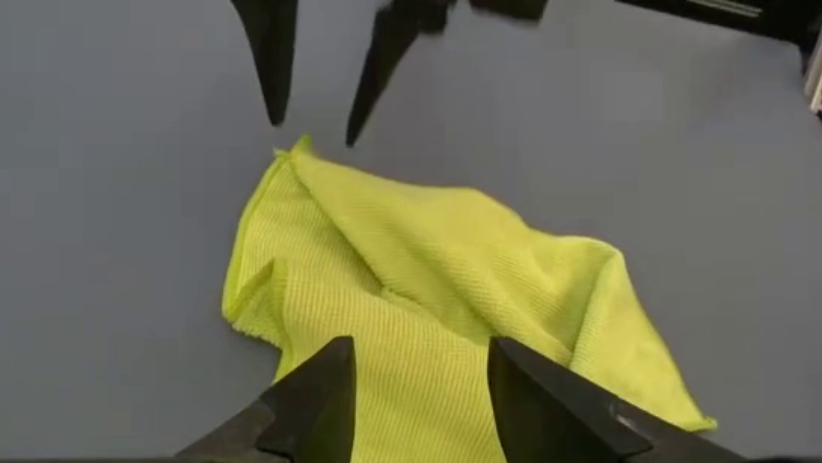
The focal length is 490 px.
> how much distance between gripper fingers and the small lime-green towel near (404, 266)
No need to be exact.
approx 11 centimetres
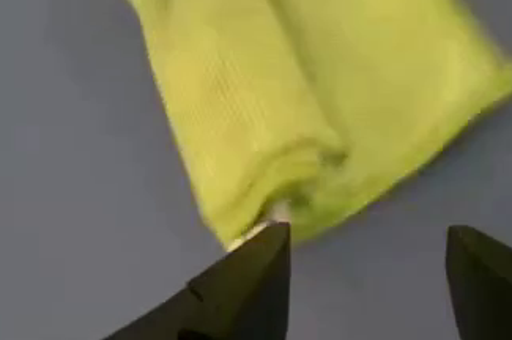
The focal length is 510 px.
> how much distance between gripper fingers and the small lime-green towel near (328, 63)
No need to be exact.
approx 7 centimetres
